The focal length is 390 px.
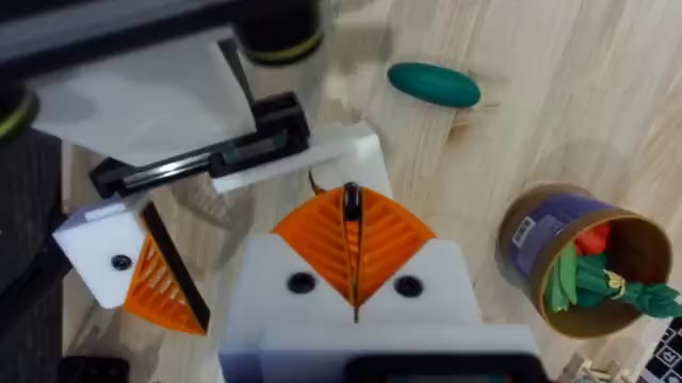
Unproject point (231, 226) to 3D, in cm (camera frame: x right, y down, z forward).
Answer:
(-11.7, 4.1, 40.2)

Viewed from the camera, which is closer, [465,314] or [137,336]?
[465,314]

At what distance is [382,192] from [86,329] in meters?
0.395

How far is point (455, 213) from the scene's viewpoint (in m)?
0.435

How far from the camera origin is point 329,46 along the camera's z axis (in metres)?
0.355

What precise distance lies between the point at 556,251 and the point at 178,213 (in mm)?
361

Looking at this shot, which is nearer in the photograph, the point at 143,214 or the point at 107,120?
the point at 107,120

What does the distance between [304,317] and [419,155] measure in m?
0.314

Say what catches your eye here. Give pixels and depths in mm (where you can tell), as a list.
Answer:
- white holder (343, 157): 203 mm
- small dark screw (352, 205)
- dark green oval vegetable (433, 82): 350 mm
- bucket (533, 239): 384 mm

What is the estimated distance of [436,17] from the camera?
360mm

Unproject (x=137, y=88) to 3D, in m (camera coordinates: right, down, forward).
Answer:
(-0.058, -0.027, 0.108)

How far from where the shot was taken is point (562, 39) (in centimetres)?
38.4

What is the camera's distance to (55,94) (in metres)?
0.095

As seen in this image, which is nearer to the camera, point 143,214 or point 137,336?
point 143,214

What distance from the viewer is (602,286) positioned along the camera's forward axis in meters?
0.378

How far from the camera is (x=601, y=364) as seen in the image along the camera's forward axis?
556mm

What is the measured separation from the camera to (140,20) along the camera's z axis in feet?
0.201

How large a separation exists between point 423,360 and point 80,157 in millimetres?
380
